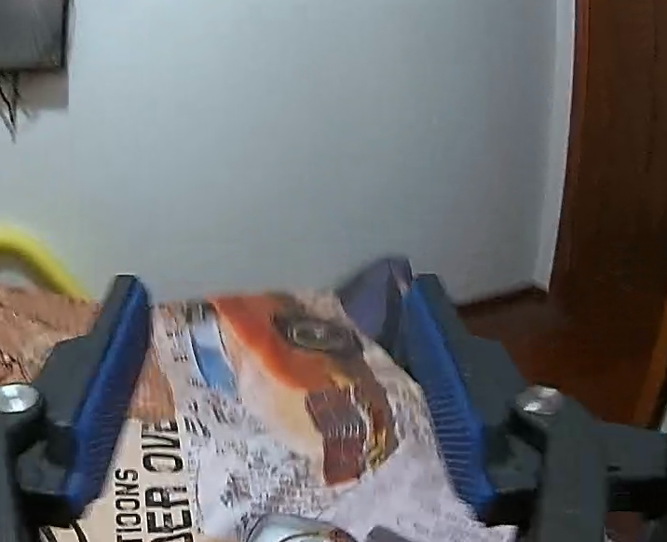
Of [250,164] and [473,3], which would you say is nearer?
[250,164]

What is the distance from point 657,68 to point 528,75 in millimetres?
543

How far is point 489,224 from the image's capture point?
223.7 cm

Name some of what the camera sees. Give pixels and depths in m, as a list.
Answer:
- wooden door (642, 149): 1.875 m
- printed bedspread (148, 485): 0.527 m

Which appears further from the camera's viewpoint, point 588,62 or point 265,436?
point 588,62

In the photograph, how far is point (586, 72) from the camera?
2037 millimetres

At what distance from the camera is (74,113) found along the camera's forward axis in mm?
1365

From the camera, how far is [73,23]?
4.193 feet

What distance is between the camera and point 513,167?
220.9 centimetres

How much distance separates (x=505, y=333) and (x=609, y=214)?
2.042 feet

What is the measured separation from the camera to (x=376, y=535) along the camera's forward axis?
0.502 meters

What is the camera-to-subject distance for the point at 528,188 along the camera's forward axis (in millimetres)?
2296

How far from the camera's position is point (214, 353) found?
0.924 metres

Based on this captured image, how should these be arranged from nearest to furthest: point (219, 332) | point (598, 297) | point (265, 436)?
1. point (265, 436)
2. point (219, 332)
3. point (598, 297)

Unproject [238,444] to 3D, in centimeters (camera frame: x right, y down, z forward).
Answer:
(-10.0, 19.6, 61.5)

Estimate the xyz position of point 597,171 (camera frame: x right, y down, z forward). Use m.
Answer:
(1.058, -0.348, 2.093)

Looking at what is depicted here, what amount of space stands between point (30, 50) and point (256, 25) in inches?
25.66

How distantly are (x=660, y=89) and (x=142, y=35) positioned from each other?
5.738ft
